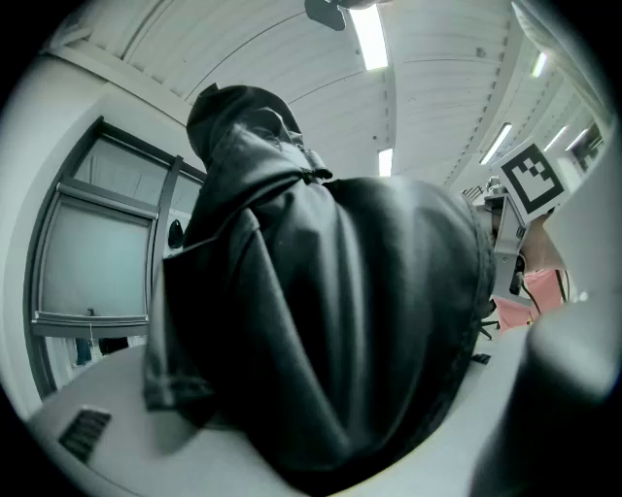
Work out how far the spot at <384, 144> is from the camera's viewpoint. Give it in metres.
1.74

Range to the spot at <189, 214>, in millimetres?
1251

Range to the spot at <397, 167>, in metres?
2.12

